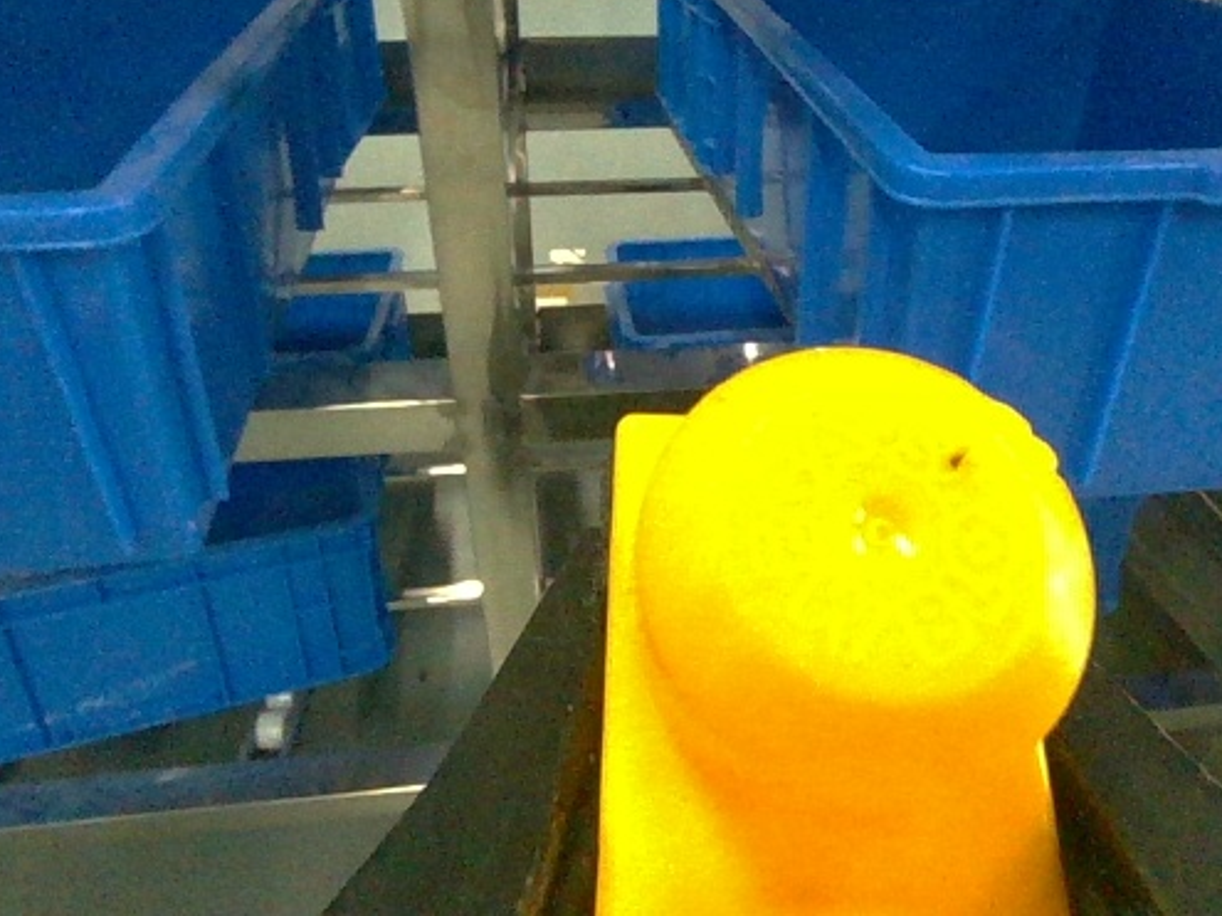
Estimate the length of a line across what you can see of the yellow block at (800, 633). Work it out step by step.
Real span ~ 3.5 cm
Opposite edges: (607, 625), (1090, 647)
Span in pixels = sqrt((1090 - 607)**2 + (647 - 625)**2) = 484 px
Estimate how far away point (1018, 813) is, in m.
0.066
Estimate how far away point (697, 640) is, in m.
0.063
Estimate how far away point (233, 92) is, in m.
0.465
